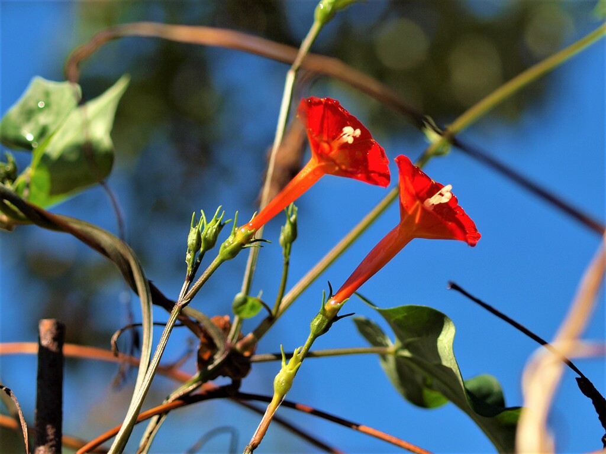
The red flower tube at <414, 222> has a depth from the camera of 146 mm.
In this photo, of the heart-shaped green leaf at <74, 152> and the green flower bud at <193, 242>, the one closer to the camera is the green flower bud.
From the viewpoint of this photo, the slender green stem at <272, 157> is 170 mm away.
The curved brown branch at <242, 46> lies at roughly 190 mm from the camera.
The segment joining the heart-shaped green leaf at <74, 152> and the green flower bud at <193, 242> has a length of 67 mm.
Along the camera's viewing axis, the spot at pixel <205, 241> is 132 mm out.
